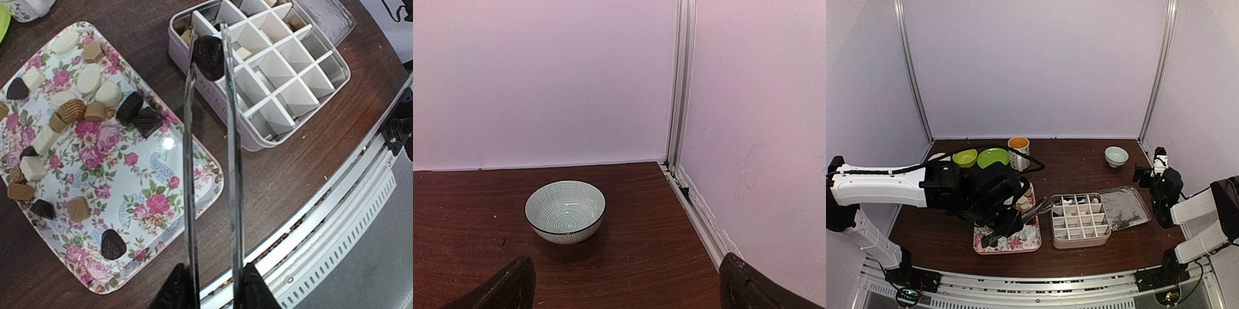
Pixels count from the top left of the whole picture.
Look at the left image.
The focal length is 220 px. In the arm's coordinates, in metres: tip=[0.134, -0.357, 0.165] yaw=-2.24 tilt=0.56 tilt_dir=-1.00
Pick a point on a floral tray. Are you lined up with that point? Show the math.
Floral tray: pixel (161, 193)
Where the gripper would land: (187, 220)
Offset right in the picture: about -0.031 m
Offset up in the picture: about 0.031 m
Picture right, in the arm's axes = (cos(yaw), sin(yaw)) = (cos(-2.24), sin(-2.24)) = (-0.620, -0.784)
Picture up, in the arm's axes = (-sin(yaw), cos(yaw)) = (0.784, -0.620)
Move = offset right * picture right + offset up * picture up = -0.031 * (-0.620, -0.784) + 0.031 * (0.784, -0.620) = (0.044, 0.005) m
Target = tip + move = (0.134, -0.357) + (0.044, 0.005) = (0.178, -0.352) m
Distance to move = sqrt(0.044^2 + 0.005^2) = 0.044 m
Lined up (within 0.02 m)? 0.044 >= 0.02, so no
